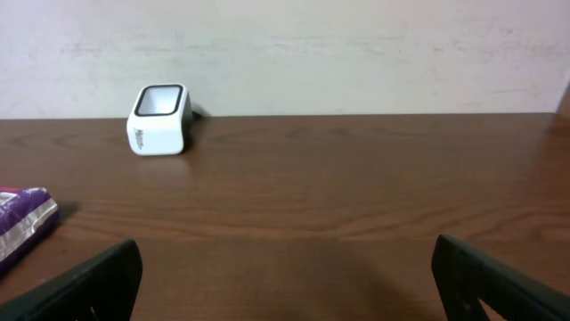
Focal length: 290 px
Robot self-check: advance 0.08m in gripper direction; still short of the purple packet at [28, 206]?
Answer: Yes.
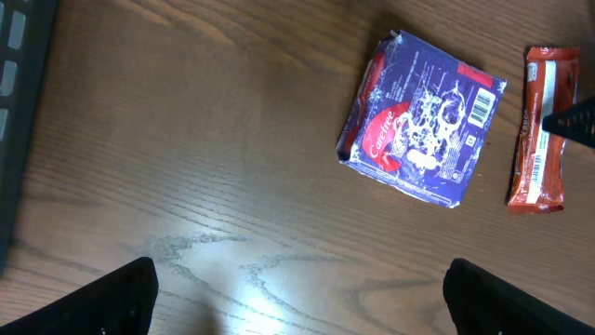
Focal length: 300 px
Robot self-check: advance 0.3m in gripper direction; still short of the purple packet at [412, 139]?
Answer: No.
